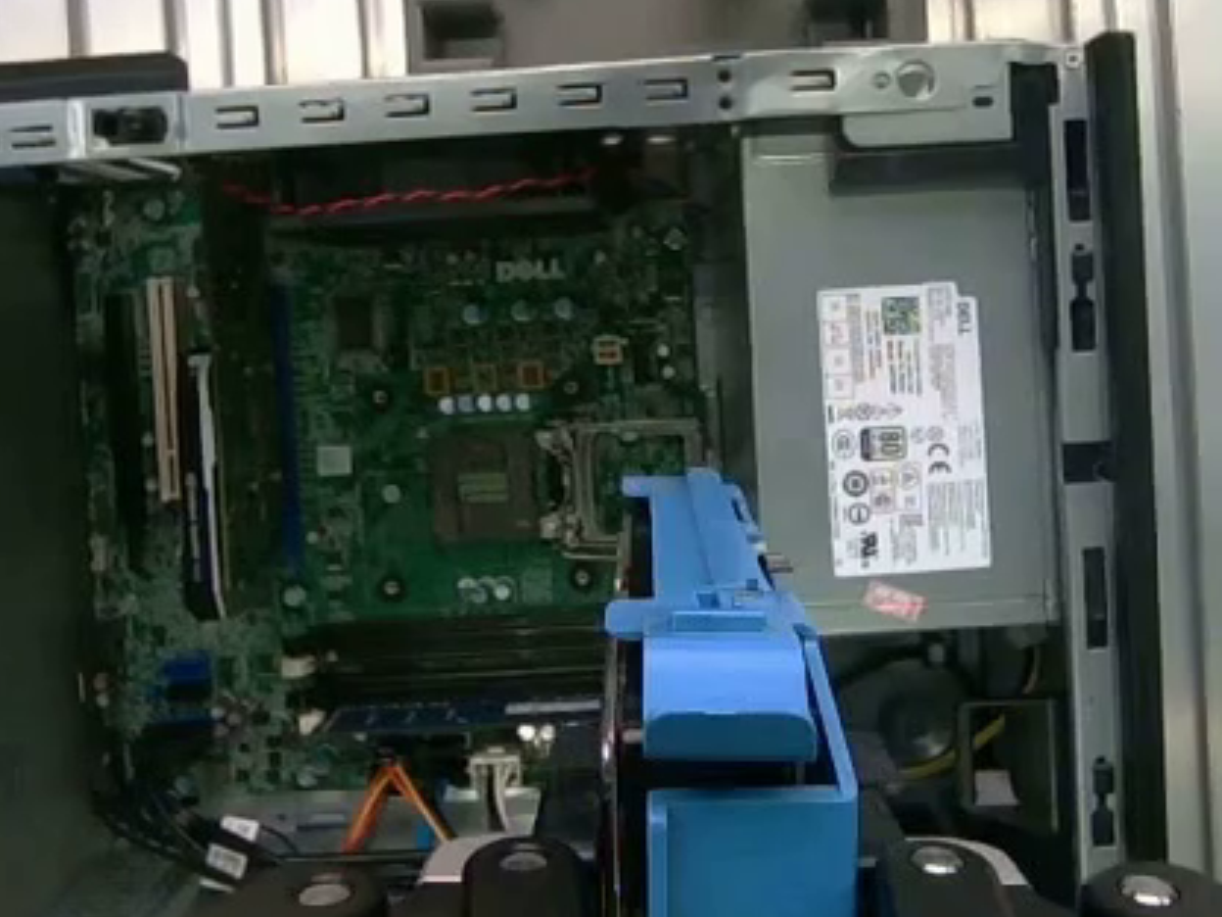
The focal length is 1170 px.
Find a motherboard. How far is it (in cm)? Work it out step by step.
Pixel: (362, 424)
Opposite edges: (89, 490), (704, 454)
Apparent span = √((704 - 89)² + (490 - 454)²) = 616 px
Actual span ≈ 24.3 cm
Distance = focal length × actual span / apparent span = 1170 × 24.3 / 616 = 46.2 cm
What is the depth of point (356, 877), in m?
0.109
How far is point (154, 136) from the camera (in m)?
0.298
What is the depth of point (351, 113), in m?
0.297
